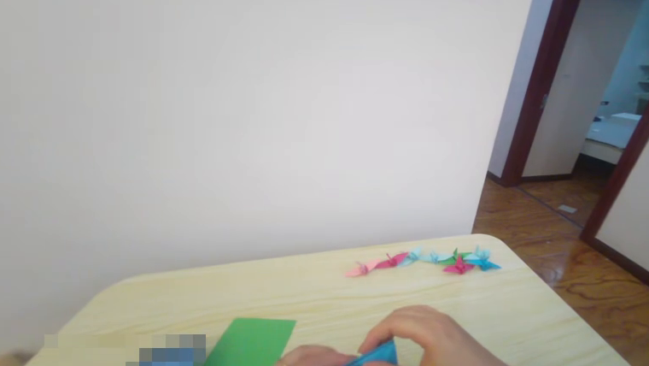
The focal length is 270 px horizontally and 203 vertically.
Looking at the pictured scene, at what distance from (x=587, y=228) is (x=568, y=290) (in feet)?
1.963

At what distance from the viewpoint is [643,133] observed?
3.116ft

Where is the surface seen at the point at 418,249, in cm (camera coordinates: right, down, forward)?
(20.6, 19.0, 59.0)

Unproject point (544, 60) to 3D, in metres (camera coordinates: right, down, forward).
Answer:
(1.586, -1.182, 1.512)

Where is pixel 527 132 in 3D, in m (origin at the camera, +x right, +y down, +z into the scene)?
(1.648, -0.524, 1.841)

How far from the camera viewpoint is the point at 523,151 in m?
1.952

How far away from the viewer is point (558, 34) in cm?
136.1

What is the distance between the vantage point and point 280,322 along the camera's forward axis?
0.510 meters

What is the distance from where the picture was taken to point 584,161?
2.094 m

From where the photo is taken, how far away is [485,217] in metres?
1.739

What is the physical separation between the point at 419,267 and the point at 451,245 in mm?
98

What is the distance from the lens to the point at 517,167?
204.2 cm

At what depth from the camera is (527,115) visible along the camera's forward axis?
1.768 meters

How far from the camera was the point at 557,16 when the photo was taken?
4.212 ft

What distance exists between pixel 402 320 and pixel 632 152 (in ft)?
5.570
